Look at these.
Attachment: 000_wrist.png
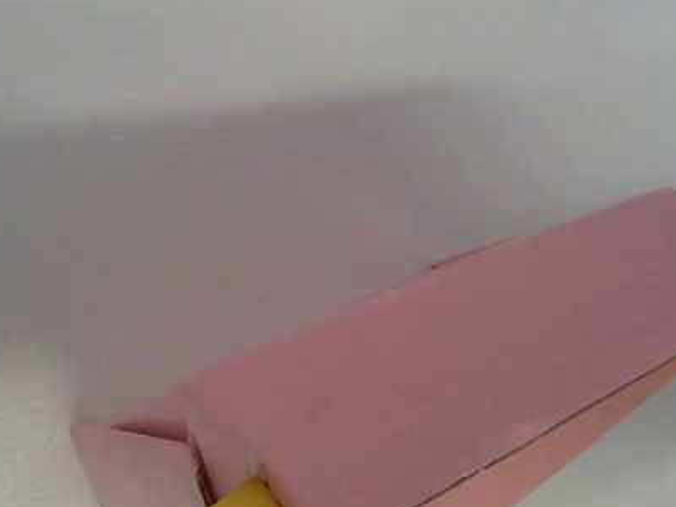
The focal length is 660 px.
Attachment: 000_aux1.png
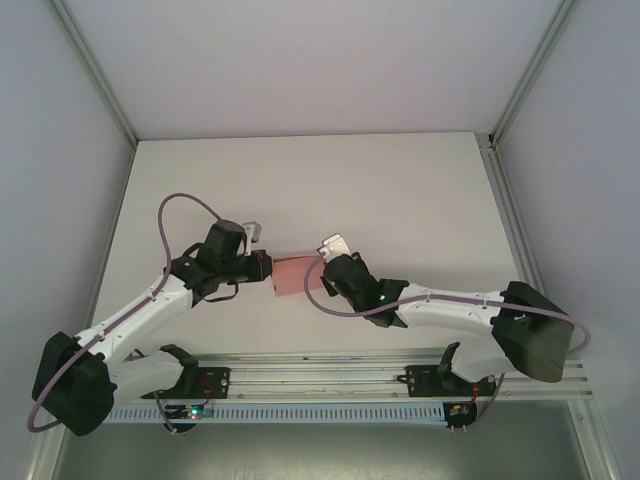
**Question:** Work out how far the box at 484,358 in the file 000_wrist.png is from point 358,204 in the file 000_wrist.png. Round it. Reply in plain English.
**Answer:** About 0.14 m apart.

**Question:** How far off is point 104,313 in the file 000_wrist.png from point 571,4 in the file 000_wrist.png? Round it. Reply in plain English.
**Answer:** Somewhere around 0.27 m.

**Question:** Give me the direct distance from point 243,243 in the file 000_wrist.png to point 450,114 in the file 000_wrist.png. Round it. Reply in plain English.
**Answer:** ~0.11 m

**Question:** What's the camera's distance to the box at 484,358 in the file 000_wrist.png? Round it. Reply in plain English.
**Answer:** Around 0.11 m.

